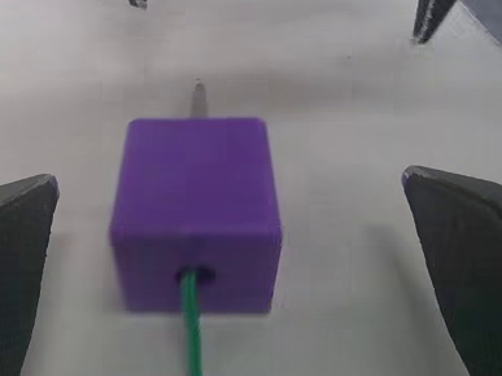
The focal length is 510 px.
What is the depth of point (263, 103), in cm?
14.6
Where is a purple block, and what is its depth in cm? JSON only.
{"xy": [195, 206], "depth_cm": 8.7}
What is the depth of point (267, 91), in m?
0.150
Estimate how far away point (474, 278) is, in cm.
7.6
